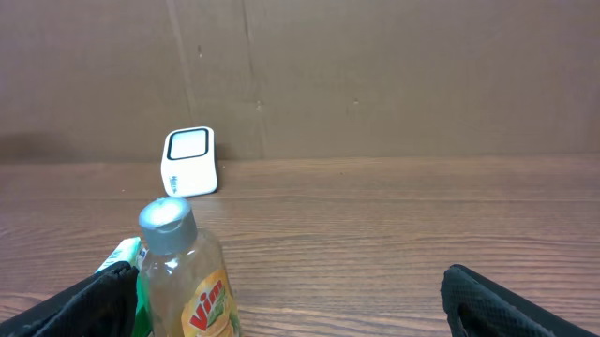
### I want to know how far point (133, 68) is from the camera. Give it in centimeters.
62.0 centimeters.

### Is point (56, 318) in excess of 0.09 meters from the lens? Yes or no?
No.

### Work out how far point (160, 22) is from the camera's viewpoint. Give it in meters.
0.571 meters.

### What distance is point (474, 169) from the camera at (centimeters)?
53.8 centimeters.

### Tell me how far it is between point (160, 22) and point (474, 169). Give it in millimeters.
639 millimeters.

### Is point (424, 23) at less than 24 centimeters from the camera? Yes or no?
No.

